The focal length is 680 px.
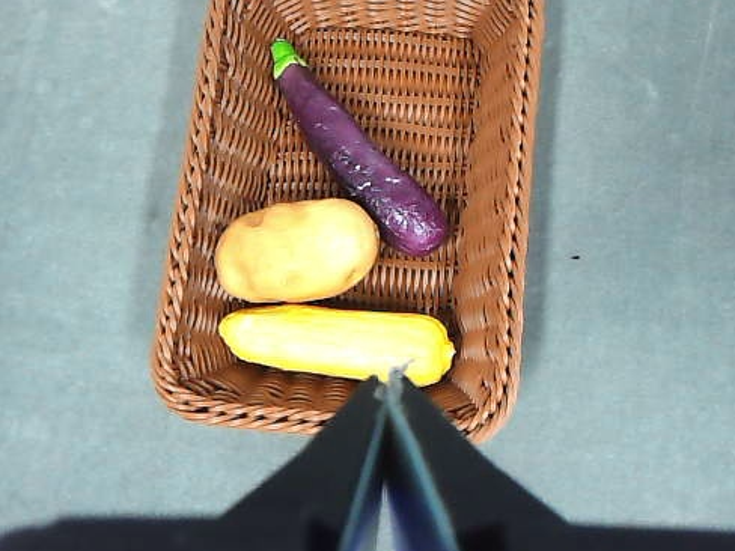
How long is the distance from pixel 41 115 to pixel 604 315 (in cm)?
39.4

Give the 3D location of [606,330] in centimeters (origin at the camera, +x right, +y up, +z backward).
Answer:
(14.8, -3.4, -41.7)

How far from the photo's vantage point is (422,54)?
0.450 meters

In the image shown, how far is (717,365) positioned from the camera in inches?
16.07

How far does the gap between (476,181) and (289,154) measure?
124 millimetres

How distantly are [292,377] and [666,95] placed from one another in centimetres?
30.2

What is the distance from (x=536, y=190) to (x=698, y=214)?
102 mm

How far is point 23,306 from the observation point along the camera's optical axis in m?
0.446

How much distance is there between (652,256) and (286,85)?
25.3 centimetres

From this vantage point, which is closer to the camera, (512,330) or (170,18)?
(512,330)

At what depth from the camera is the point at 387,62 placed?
17.76 inches

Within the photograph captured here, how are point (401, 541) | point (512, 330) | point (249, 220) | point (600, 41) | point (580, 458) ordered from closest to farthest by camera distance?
point (401, 541) → point (512, 330) → point (249, 220) → point (580, 458) → point (600, 41)

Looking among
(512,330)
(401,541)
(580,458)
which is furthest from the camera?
(580,458)

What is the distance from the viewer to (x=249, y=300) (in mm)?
384

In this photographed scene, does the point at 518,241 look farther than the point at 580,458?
No

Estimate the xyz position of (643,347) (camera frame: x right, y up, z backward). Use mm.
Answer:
(170, -44, -414)

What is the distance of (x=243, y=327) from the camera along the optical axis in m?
0.384

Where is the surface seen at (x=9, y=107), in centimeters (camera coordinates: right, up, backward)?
(-24.2, 11.4, -47.0)

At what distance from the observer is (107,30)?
476 mm

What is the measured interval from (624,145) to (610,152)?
1.0 cm

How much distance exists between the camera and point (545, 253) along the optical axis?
0.428 metres

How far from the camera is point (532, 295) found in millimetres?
424

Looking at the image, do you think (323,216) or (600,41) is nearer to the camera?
(323,216)
